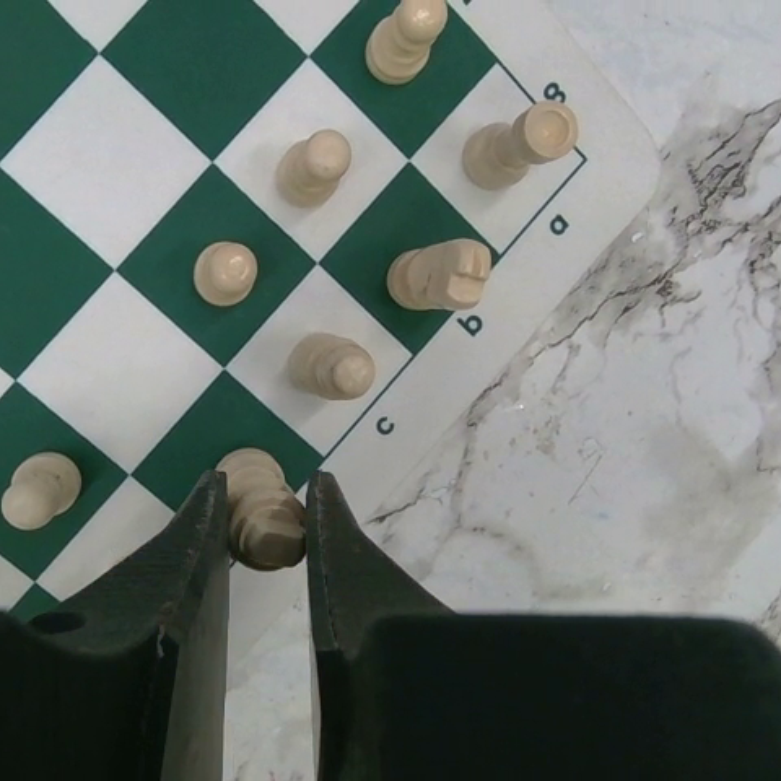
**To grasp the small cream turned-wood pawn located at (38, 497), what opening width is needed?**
0.6 in.

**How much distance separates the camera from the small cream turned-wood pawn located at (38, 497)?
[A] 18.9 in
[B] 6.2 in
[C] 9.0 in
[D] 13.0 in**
[B] 6.2 in

